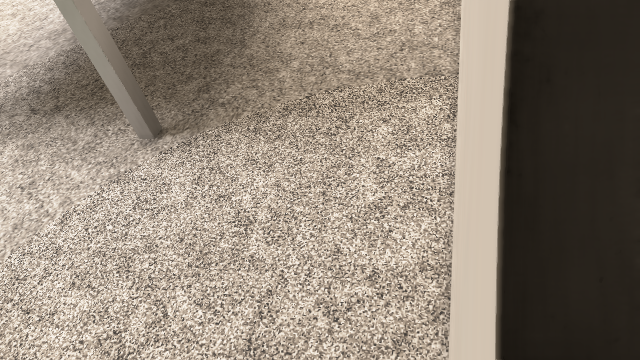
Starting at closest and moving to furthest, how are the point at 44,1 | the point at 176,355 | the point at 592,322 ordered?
1. the point at 592,322
2. the point at 176,355
3. the point at 44,1

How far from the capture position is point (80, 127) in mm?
1916

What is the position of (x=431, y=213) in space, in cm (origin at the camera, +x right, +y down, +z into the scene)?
(31.0, 9.3, 130.0)

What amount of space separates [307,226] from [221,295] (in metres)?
0.304

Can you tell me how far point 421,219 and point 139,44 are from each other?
175.3cm

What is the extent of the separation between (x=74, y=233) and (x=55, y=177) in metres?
0.337

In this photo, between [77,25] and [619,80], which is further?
[77,25]

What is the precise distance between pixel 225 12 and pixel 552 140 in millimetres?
2254

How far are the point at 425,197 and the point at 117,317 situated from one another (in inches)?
35.86

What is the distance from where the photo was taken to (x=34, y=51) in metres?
2.495

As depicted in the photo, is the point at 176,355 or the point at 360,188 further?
the point at 360,188

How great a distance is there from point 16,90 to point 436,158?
2011mm

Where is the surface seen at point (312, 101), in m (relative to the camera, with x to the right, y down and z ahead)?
(-0.028, -0.294, 1.749)

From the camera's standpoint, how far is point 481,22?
3.9 centimetres

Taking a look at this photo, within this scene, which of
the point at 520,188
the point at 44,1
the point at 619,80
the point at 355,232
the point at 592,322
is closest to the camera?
the point at 619,80

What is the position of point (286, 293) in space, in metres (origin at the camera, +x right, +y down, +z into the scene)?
(-0.087, 0.295, 1.212)

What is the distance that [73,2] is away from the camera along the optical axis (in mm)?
1374

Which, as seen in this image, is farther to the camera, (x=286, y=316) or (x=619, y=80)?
(x=286, y=316)

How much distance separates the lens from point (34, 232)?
1542mm

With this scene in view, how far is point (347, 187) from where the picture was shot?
1424 mm

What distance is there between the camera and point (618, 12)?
0.826 ft

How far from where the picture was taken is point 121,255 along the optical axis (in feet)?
4.607

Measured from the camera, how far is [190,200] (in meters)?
1.510
